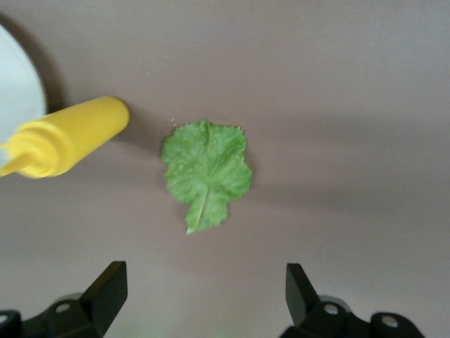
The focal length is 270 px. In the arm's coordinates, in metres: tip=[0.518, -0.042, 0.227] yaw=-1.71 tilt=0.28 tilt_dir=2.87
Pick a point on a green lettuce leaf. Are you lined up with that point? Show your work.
Green lettuce leaf: at (206, 171)
Where the gripper would land: (221, 158)
Gap right in the image ≈ -0.021 m
Gap up in the image ≈ -0.017 m
Image right, in the arm's axes = (cos(yaw), sin(yaw)) = (cos(-1.71), sin(-1.71)) = (-0.139, -0.990)
Image up, in the arm's axes = (-sin(yaw), cos(yaw)) = (0.990, -0.139)
Move = gap right × image right + gap up × image up = -0.021 × (-0.139, -0.990) + (-0.017) × (0.990, -0.139) = (-0.014, 0.023) m
Target = tip + move = (0.518, -0.042) + (-0.014, 0.023) = (0.504, -0.019) m
Distance to move = √((-0.014)² + 0.023²) = 0.027 m
Lined up (within 0.02 m)? 0.027 ≥ 0.02, so no
